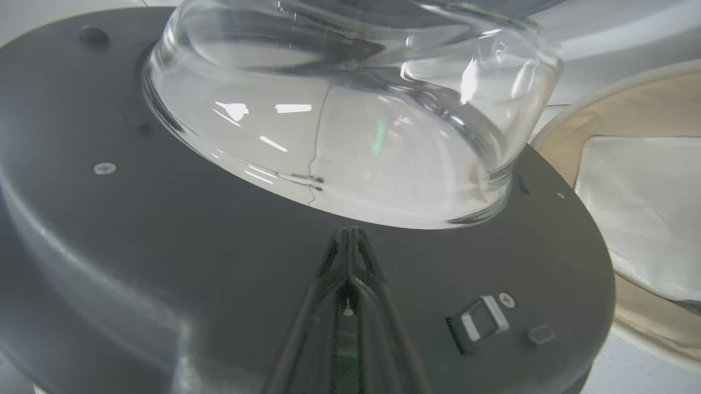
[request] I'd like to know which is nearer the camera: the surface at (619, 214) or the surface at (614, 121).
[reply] Pretty sure it's the surface at (614, 121).
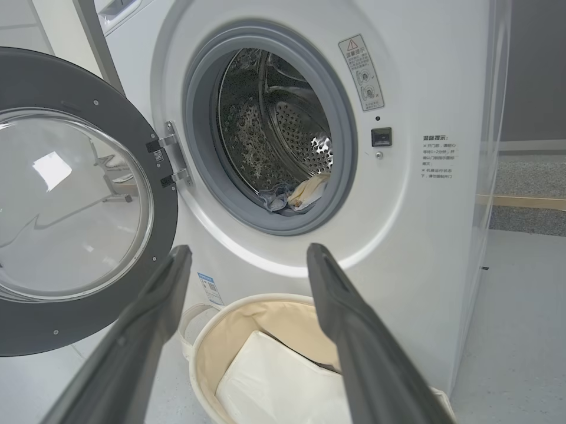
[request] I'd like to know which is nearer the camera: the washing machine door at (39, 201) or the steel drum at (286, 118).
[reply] Pretty sure it's the washing machine door.
